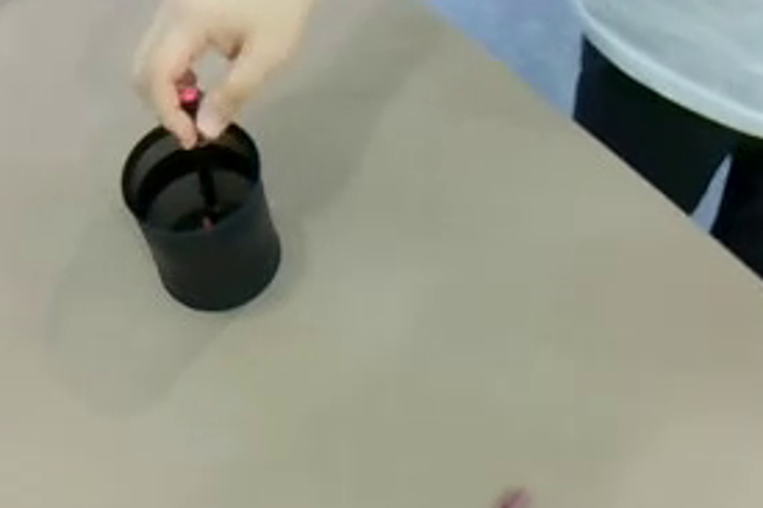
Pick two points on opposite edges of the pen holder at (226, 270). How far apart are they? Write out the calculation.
Actual span ≈ 7.1 cm
Edges: (143, 231), (264, 202)
Apparent span = √((264 − 143)² + (231 − 202)²) = 124 px
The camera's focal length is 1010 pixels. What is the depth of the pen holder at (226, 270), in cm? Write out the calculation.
Depth = focal length × actual span ÷ apparent span = 1010 × 7.1 ÷ 124 = 57.8 cm
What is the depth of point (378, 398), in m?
0.61
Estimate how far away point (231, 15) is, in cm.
56.2
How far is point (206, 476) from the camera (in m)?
0.59
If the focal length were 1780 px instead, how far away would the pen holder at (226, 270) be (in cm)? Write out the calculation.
Depth = focal length × actual span ÷ apparent span = 1780 × 7.1 ÷ 124 = 101.9 cm
